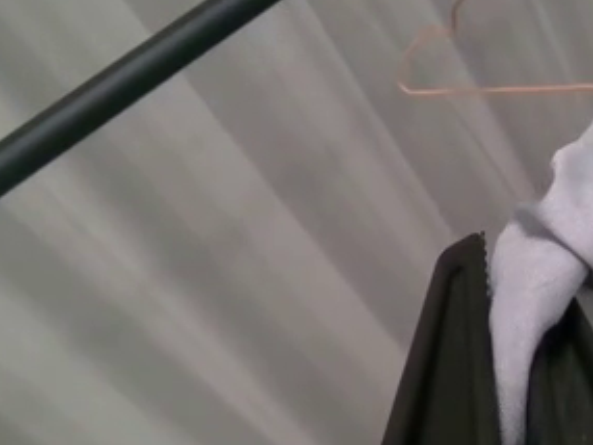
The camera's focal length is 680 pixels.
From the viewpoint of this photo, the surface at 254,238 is 1123 millimetres away.
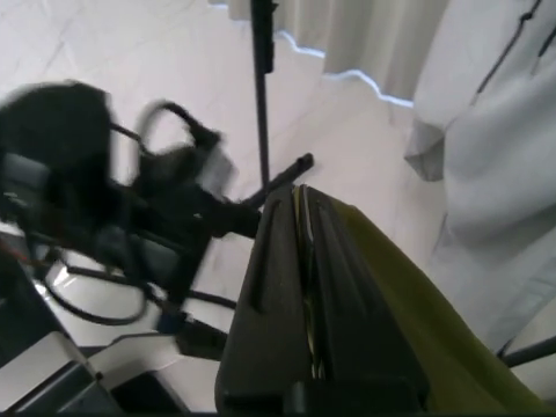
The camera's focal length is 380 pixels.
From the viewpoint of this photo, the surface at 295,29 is 1516 millimetres away.
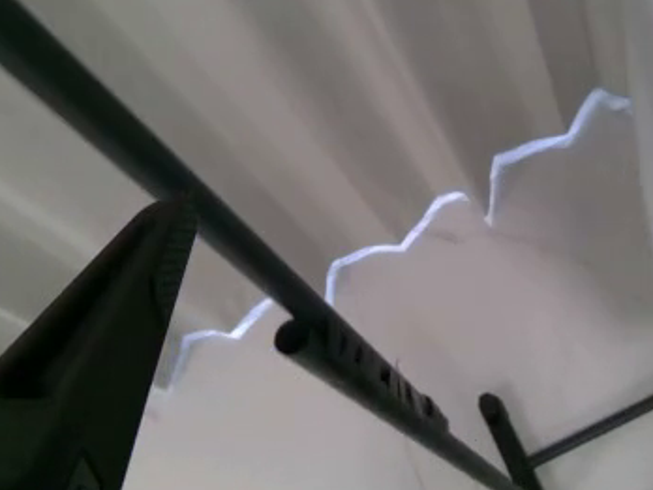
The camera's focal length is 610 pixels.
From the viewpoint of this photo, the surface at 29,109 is 882 millimetres away.
